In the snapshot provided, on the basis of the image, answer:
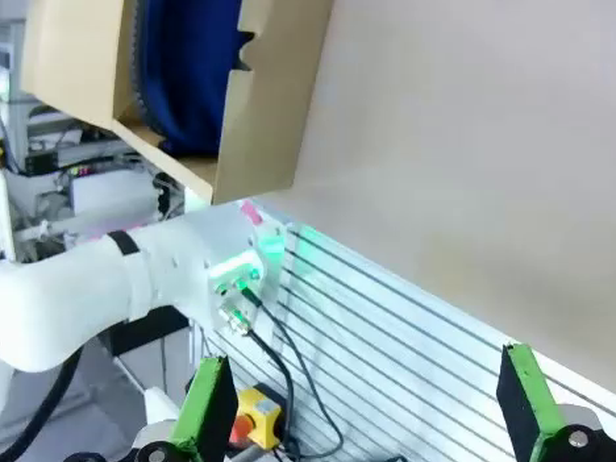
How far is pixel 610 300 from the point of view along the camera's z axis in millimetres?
262

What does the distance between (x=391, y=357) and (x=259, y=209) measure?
0.832 feet

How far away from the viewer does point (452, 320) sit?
50.4 cm

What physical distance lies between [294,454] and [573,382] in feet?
1.552

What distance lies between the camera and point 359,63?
33.7cm

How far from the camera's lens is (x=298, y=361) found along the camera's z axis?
2.218 feet

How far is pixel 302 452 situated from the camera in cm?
72.6

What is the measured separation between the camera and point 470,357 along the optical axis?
0.499 metres

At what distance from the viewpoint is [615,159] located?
0.792 ft

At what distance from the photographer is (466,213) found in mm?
315

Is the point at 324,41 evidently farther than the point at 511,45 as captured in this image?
Yes

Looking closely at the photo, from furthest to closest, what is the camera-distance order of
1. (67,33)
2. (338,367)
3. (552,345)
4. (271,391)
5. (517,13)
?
(271,391), (338,367), (67,33), (552,345), (517,13)

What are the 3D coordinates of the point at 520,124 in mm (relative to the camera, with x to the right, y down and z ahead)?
(132, -68, 275)

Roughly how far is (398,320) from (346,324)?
0.257 ft

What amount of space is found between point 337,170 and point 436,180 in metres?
0.084

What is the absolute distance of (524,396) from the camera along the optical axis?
11.0cm

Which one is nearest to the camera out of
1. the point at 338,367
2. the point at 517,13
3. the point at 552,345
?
the point at 517,13

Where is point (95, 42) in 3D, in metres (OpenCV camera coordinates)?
(-0.197, -0.173, 0.390)

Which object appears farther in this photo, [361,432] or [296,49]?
[361,432]

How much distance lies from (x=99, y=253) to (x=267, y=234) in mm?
221

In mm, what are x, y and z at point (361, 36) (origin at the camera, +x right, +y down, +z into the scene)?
(37, -142, 329)

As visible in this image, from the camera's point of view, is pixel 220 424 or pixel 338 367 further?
pixel 338 367

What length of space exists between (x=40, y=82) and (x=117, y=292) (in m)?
0.250
